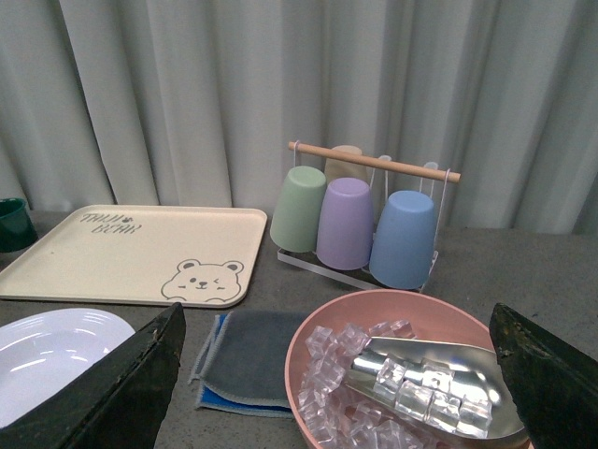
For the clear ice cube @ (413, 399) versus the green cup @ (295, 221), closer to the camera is the clear ice cube.
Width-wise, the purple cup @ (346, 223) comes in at 7 centimetres.
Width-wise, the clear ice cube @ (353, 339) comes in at 3 centimetres.
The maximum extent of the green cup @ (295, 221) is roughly 12 centimetres.
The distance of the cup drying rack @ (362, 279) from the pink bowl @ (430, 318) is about 17 centimetres.
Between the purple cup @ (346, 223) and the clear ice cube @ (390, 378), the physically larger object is the purple cup.
